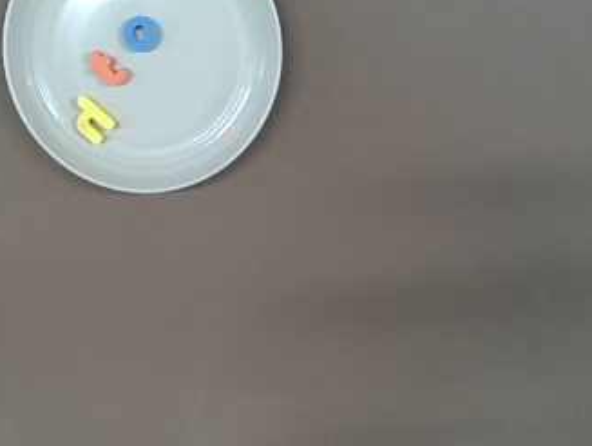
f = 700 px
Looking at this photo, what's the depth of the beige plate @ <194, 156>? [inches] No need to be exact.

Its depth is about 21 in.

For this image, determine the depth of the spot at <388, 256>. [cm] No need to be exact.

It's 58 cm away.

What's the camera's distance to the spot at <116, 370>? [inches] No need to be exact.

I'd estimate 23 in.

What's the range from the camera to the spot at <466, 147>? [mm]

Estimated at 561 mm.

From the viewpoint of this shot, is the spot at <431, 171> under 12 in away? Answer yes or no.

No

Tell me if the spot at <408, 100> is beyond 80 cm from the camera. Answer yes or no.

No

